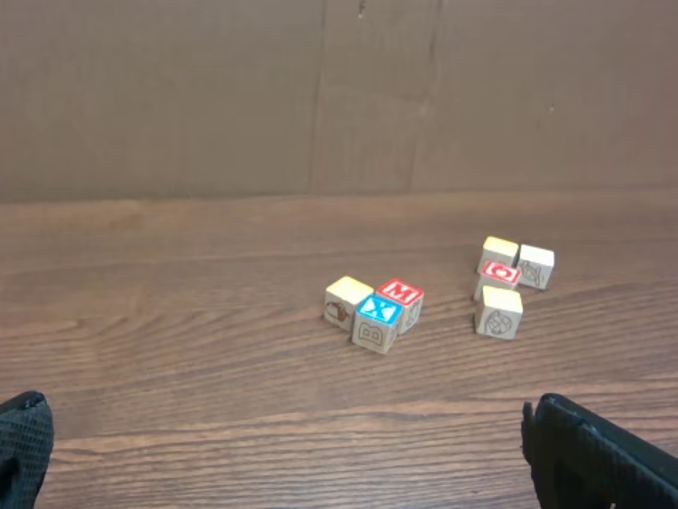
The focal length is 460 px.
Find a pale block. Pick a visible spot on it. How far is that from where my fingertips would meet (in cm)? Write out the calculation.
Where the fingertips would meet: pixel (280, 418), depth ≈ 9.5 cm
Pale block: pixel (500, 310), depth ≈ 37.0 cm
Ahead = object depth - fingertip depth = 37.0 - 9.5 = 27.5 cm
Right of the fingertips ≈ 17.6 cm
Down from the fingertips ≈ 1.1 cm
Total distance = sqrt(ahead^2 + right^2 + down^2) = sqrt(27.5^2 + 17.6^2 + 1.1^2) = 32.7 cm
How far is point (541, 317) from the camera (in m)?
0.411
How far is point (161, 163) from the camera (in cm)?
59.5
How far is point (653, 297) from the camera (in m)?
0.446
